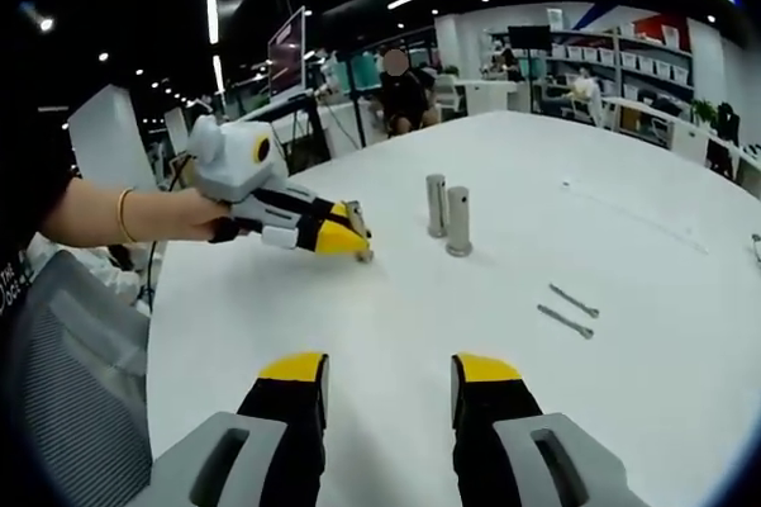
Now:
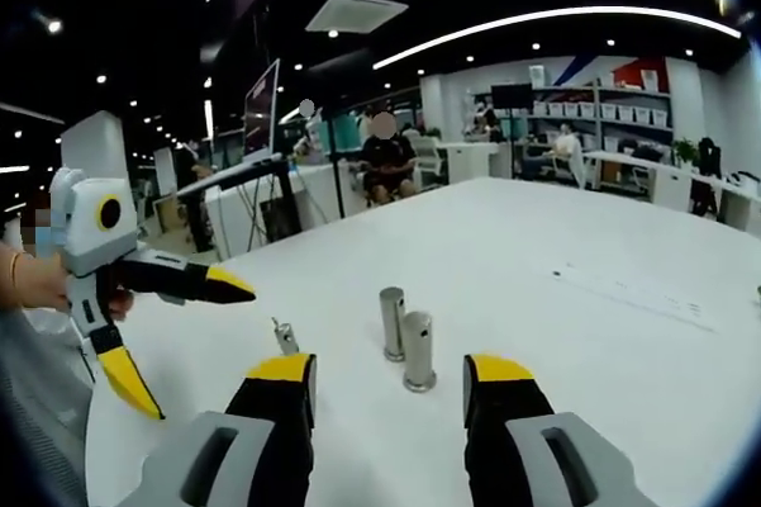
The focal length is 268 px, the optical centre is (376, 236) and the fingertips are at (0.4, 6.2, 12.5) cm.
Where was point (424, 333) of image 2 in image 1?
[464, 200]
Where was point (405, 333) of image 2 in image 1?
[447, 209]
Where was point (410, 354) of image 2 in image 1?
[452, 223]
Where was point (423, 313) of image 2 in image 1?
[462, 187]
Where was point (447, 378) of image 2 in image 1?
[480, 250]
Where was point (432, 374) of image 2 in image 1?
[469, 244]
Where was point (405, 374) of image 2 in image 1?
[447, 243]
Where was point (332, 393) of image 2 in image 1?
[386, 260]
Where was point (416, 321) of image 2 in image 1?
[457, 191]
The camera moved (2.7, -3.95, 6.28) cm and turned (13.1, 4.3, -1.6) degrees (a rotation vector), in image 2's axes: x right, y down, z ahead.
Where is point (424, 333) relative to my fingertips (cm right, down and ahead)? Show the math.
In image 1: (464, 200)
Lens distortion: too large to triangulate
Depth ≈ 16.3 cm
Right of the camera ≈ 3.1 cm
Down from the camera ≈ 6.3 cm
Offset = (right, down, depth) − fingertips = (3.1, 6.3, 16.3) − (0.4, 6.2, 12.5) = (2.7, 0.1, 3.8) cm
Between the fingers? no
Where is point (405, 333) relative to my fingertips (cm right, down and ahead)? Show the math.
In image 1: (447, 209)
Lens distortion: too large to triangulate
Depth ≈ 16.8 cm
Right of the camera ≈ 1.9 cm
Down from the camera ≈ 6.4 cm
Offset = (right, down, depth) − fingertips = (1.9, 6.4, 16.8) − (0.4, 6.2, 12.5) = (1.5, 0.2, 4.3) cm
Between the fingers? no
